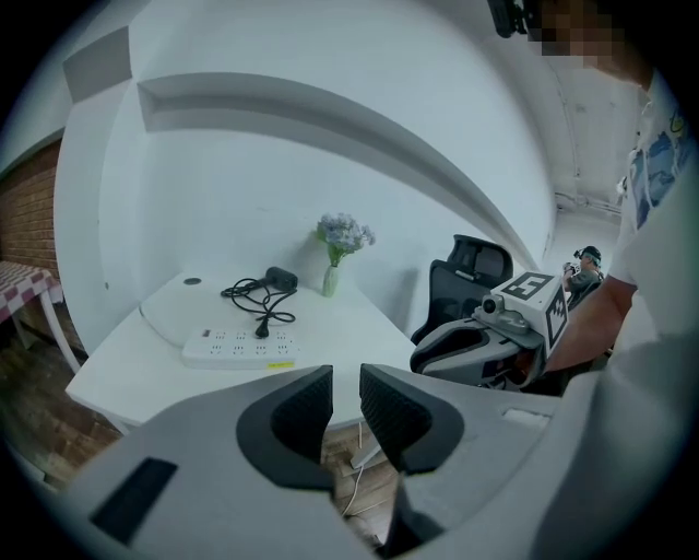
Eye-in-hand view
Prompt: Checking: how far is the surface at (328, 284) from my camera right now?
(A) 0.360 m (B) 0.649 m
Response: (B) 0.649 m

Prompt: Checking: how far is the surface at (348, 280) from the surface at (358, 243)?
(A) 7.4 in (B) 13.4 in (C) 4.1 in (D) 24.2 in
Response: (B) 13.4 in

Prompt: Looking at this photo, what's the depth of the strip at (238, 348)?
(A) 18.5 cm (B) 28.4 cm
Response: (B) 28.4 cm

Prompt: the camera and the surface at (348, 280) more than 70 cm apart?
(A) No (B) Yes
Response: (B) Yes

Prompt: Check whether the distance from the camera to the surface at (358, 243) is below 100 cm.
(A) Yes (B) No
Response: (A) Yes

